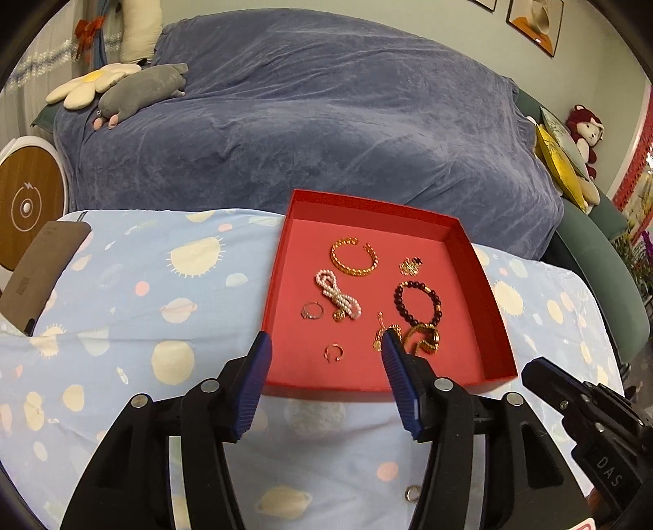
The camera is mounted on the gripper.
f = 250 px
Do you think pixel 323,421 or the red tray at 496,314 is closer to the camera?

The nearer one is pixel 323,421.

Pixel 460,402 is how far from the camera? A rough figure will do.

7 cm from the camera.

Give me the range from the camera to the small gold pendant at 410,264. A rough figure will do.

Maybe 32 cm.

does the blue velvety covered sofa at 327,122 exceed 40 cm in distance from the camera
(Y/N)

Y

distance camera the small open gold ear cuff at 333,352
A rough figure will do.

About 23 cm.

